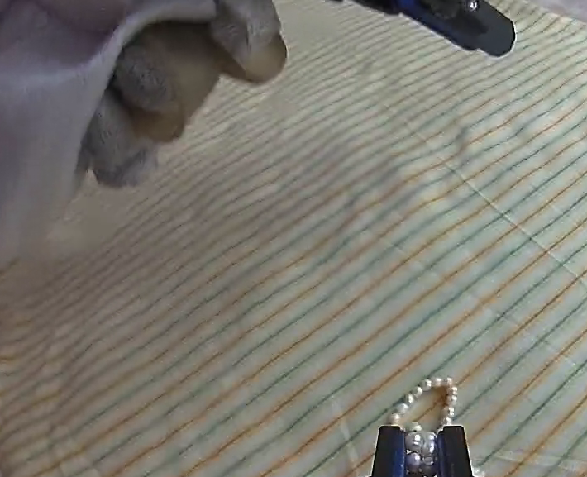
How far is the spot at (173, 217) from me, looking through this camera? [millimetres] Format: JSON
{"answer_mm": 273}
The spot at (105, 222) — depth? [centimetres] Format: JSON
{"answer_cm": 29.0}
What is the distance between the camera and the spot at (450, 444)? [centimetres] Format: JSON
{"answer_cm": 9.9}
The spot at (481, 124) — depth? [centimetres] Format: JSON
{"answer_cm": 25.8}
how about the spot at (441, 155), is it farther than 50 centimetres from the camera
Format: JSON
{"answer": false}
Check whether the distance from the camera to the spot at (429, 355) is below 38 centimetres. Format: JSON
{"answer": true}
